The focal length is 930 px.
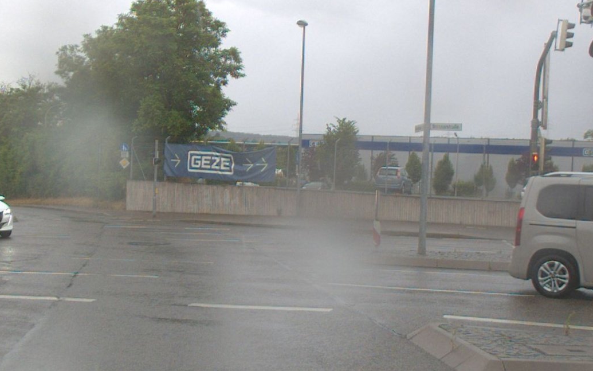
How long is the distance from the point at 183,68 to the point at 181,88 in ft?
3.30

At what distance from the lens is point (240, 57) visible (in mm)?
50773

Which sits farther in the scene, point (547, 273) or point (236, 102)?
point (236, 102)

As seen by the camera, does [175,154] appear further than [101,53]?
No

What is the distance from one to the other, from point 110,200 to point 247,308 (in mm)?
43635

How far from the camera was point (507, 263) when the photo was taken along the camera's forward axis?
14.4m

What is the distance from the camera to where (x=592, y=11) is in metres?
6.71

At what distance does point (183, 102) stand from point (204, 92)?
2671 millimetres

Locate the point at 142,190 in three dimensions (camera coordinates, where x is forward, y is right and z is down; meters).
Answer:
(45.76, -7.67, 0.21)

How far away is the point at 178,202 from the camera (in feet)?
145

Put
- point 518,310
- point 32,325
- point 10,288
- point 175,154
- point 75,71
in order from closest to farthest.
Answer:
point 32,325, point 518,310, point 10,288, point 175,154, point 75,71

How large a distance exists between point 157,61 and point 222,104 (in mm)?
4027

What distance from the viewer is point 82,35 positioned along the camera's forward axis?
56.4 metres

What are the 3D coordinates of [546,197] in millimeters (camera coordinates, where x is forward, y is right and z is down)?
(14328, 3771, 172)

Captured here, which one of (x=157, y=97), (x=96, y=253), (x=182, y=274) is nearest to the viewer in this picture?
(x=182, y=274)

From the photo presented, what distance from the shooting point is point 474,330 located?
912cm

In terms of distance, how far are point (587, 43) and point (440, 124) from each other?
44.0 feet

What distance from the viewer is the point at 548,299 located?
45.6ft

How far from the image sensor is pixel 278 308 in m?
11.4

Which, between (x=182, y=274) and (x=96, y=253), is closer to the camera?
(x=182, y=274)

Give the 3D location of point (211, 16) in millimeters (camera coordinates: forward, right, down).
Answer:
(48971, -4553, -8544)

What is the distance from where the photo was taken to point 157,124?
47.4m

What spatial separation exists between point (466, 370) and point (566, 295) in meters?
7.13
